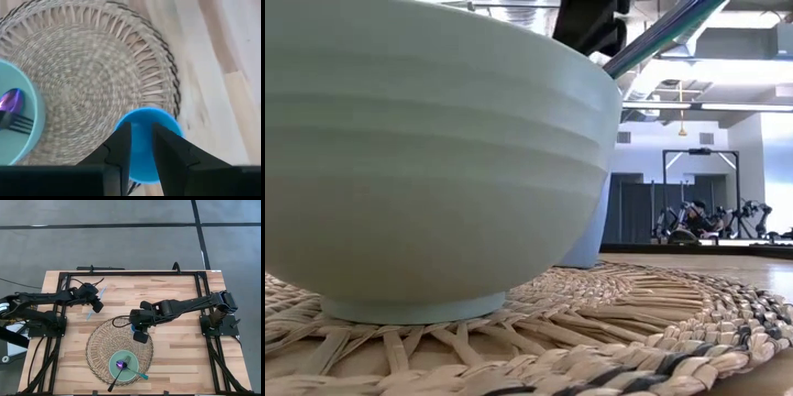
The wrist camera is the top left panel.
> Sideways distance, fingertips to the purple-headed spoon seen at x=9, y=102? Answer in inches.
Left 7.2 in.
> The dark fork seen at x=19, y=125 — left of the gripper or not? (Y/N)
Y.
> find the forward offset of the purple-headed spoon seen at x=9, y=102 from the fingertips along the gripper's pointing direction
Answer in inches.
5.8 in.
